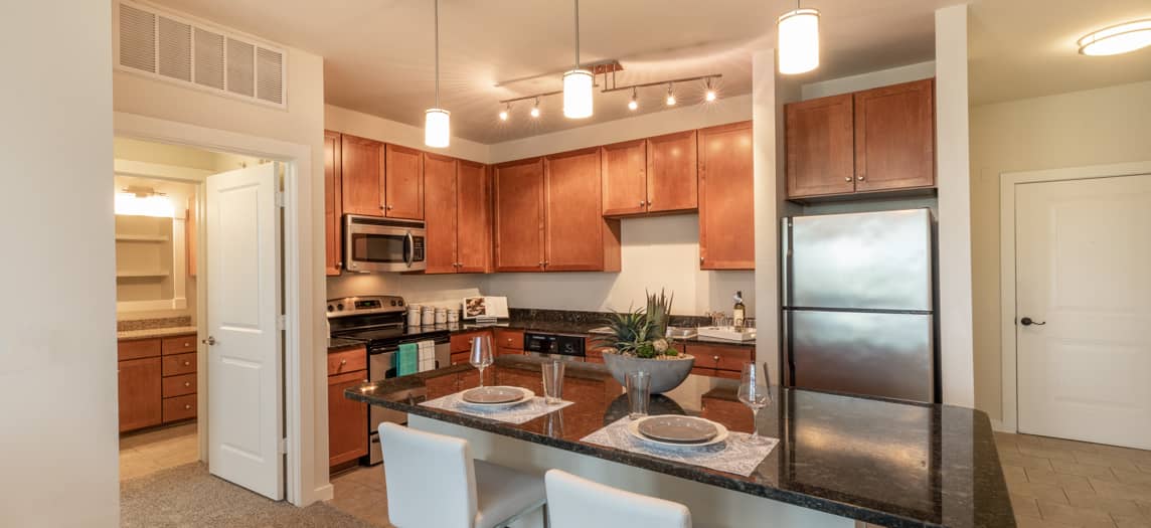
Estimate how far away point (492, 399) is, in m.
1.839
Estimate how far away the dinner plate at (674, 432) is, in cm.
149.9
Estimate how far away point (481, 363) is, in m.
2.061
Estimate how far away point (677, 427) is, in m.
1.523
